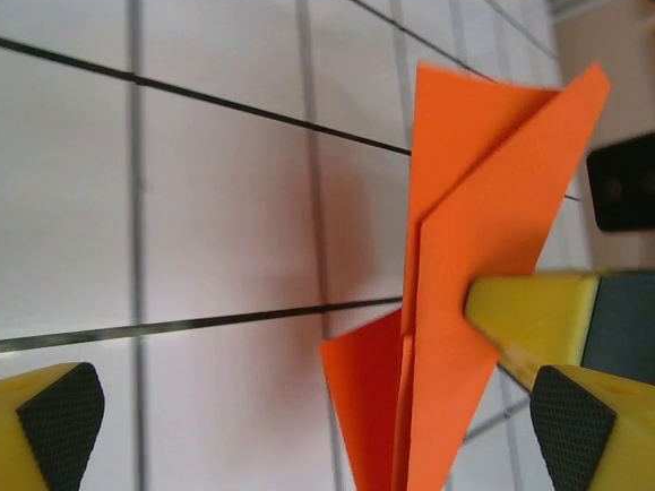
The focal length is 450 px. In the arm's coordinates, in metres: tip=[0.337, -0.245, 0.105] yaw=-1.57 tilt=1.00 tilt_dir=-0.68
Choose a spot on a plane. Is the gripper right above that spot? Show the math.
Plane: pixel (482, 242)
Going straight down, the gripper lands at: (125, 364)
Offset right in the image ≈ 0.083 m
Offset up in the image ≈ 0.043 m
Image right, in the arm's axes = (cos(yaw), sin(yaw)) = (cos(-1.57), sin(-1.57)) = (0.001, -1.000)
Image up, in the arm's axes = (-sin(yaw), cos(yaw)) = (1.000, 0.001)
Move = offset right × image right + offset up × image up = 0.083 × (0.001, -1.000) + 0.043 × (1.000, 0.001) = (0.043, -0.083) m
Target = tip + move = (0.337, -0.245) + (0.043, -0.083) = (0.380, -0.328) m
Length of the move = √(0.043² + (-0.083)²) = 0.093 m
Lined up (within 0.02 m)? 0.093 ≥ 0.02, so no
